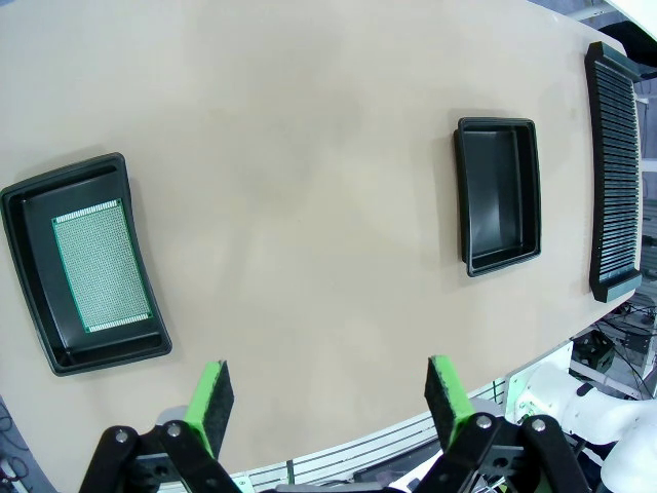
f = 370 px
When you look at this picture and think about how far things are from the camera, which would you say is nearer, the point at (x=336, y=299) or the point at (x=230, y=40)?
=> It looks like the point at (x=230, y=40) is nearer.
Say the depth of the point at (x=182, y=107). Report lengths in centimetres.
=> The camera is 31.5cm from the point at (x=182, y=107).
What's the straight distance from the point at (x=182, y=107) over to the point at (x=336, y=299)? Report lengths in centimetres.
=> Estimated: 25.6cm.
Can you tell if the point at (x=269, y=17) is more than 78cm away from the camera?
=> no
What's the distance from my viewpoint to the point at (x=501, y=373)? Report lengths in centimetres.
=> The depth is 52.7cm.
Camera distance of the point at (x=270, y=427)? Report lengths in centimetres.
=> That's 40.5cm.
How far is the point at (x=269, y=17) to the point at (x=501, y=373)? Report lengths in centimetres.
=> About 58.5cm.
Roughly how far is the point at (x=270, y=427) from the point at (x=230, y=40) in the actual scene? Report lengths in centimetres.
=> Close to 42.9cm.
